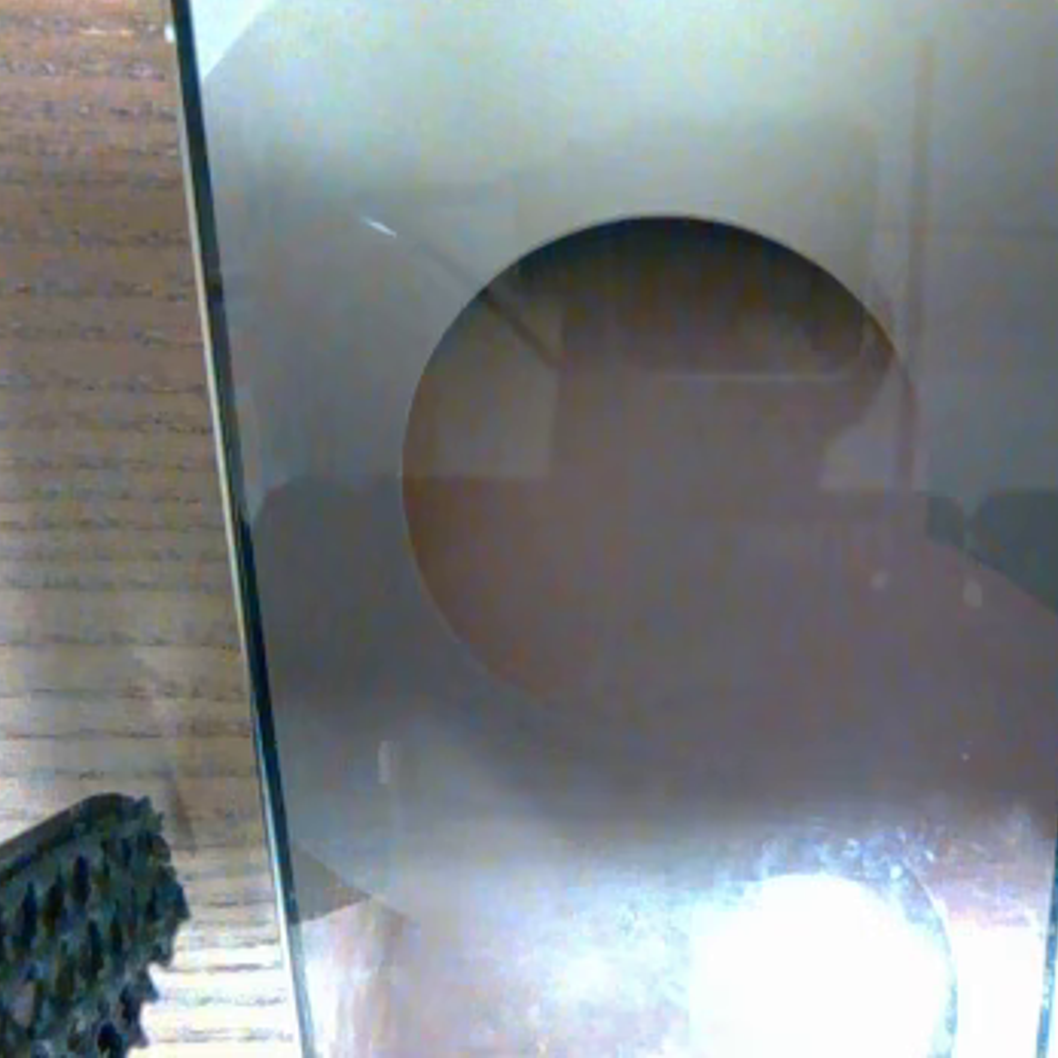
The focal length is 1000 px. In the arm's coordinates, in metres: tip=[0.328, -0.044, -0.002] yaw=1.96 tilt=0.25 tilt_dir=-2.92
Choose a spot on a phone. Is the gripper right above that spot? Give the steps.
Phone: at (660, 230)
Going straight down, the gripper lands at: (662, 851)
Offset right in the image ≈ -0.001 m
Offset up in the image ≈ 0.059 m
Image right, in the arm's axes = (cos(yaw), sin(yaw)) = (cos(1.96), sin(1.96)) = (-0.379, 0.925)
Image up, in the arm's axes = (-sin(yaw), cos(yaw)) = (-0.925, -0.379)
Move = offset right * image right + offset up * image up = -0.001 * (-0.379, 0.925) + 0.059 * (-0.925, -0.379) = (-0.054, -0.023) m
New position = tip + move = (0.328, -0.044) + (-0.054, -0.023) = (0.274, -0.067) m
Length of the move = sqrt((-0.054)^2 + (-0.023)^2) = 0.059 m
Lined up (within 0.02 m)? 0.059 >= 0.02, so no
